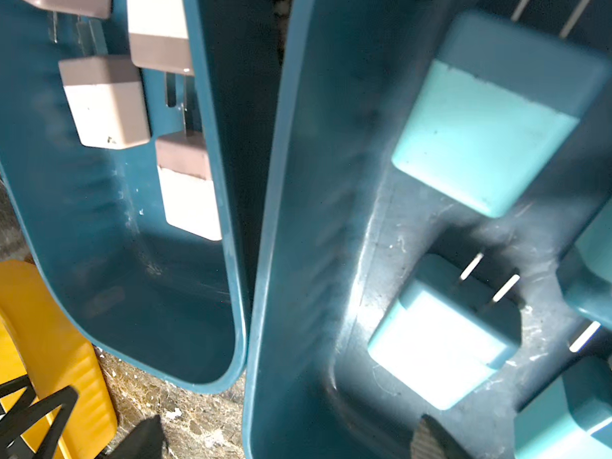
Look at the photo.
**Question:** Does the spot at pixel 530,280 fall at a range of less than 3 inches from the camera? (yes/no)
**Answer:** no

**Question:** Measure the spot at pixel 170,432 to the spot at pixel 530,280, straight line.
**Answer:** approximately 14.0 inches

**Question:** Estimate depth: the spot at pixel 491,416.
**Answer:** approximately 6.5 inches

**Question:** camera to the spot at pixel 529,134 distance pls
**Answer:** approximately 3.9 inches

**Question:** If you measured from the camera, would the spot at pixel 535,447 or the spot at pixel 189,328 be closer?
**Answer:** the spot at pixel 535,447

